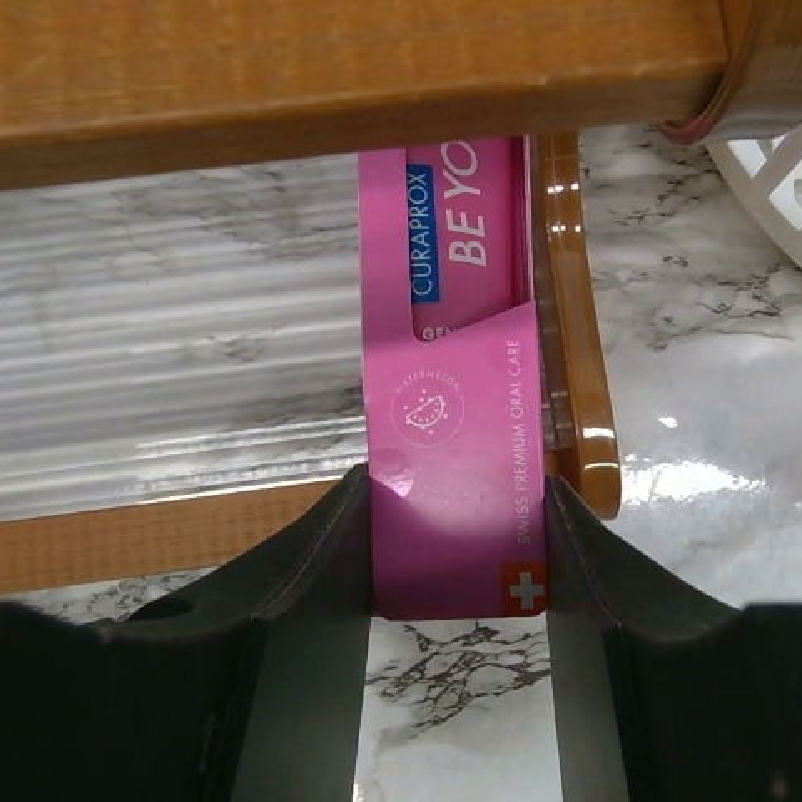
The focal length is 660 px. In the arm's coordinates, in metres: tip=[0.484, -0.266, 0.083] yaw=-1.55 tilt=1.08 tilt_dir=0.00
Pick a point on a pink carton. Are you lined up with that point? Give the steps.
Pink carton: pixel (451, 401)
Where the gripper would land if lowered straight down: (467, 491)
Offset right in the picture ≈ -0.004 m
Offset up in the picture ≈ 0.016 m
Picture right, in the arm's axes = (cos(yaw), sin(yaw)) = (cos(-1.55), sin(-1.55)) = (0.021, -1.000)
Picture up, in the arm's axes = (-sin(yaw), cos(yaw)) = (1.000, 0.021)
Move = offset right × picture right + offset up × picture up = -0.004 × (0.021, -1.000) + 0.016 × (1.000, 0.021) = (0.016, 0.004) m
New position = tip + move = (0.484, -0.266) + (0.016, 0.004) = (0.500, -0.262) m
Length of the move = √(0.016² + 0.004²) = 0.016 m
Lined up (within 0.02 m)? 0.016 < 0.02, so yes
